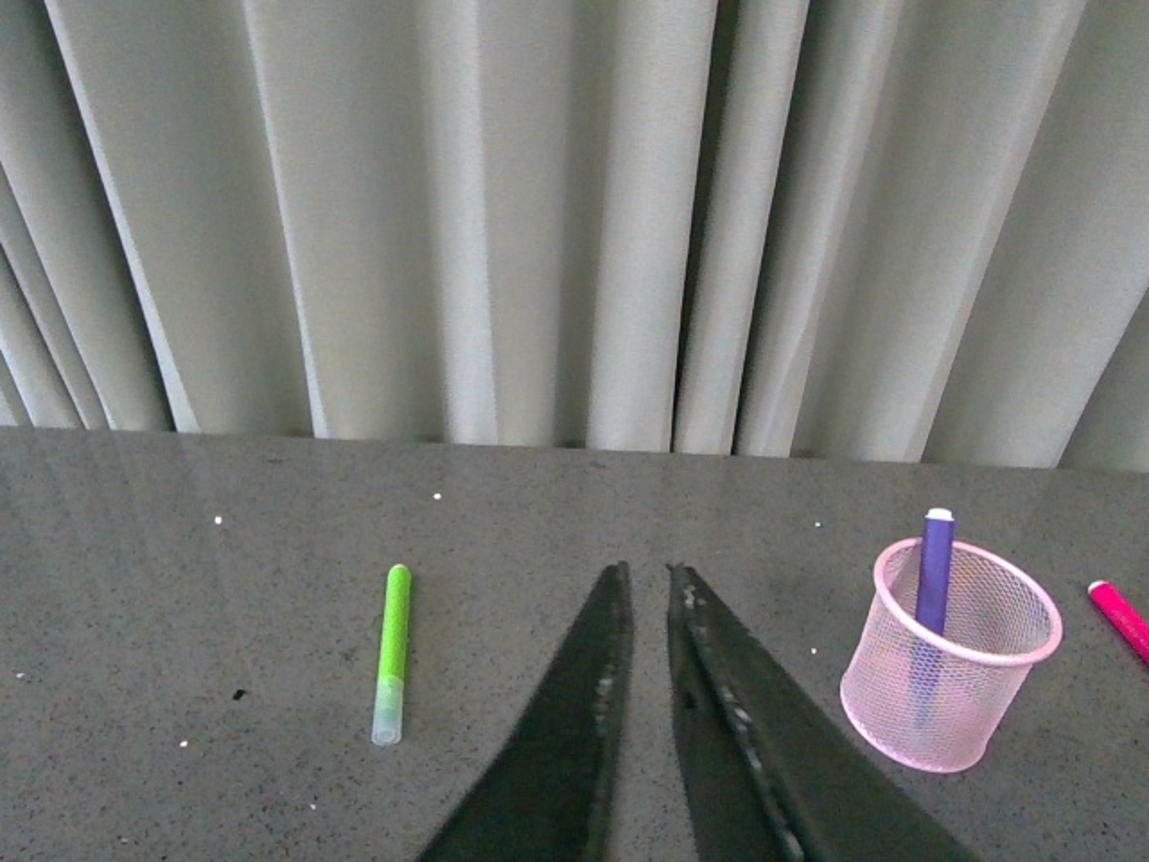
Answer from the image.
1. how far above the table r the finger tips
10.8 inches.
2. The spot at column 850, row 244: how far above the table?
7.8 inches.
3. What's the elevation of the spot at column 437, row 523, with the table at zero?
0.0 inches.
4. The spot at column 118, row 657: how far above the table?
0.0 inches.
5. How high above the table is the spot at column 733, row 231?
8.3 inches.
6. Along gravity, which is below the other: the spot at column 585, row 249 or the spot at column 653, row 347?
The spot at column 653, row 347.
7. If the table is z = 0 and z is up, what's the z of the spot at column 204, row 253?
6.5 inches.
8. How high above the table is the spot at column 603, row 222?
8.1 inches.
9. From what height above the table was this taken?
13.5 inches.
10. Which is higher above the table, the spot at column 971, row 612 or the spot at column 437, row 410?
The spot at column 971, row 612.
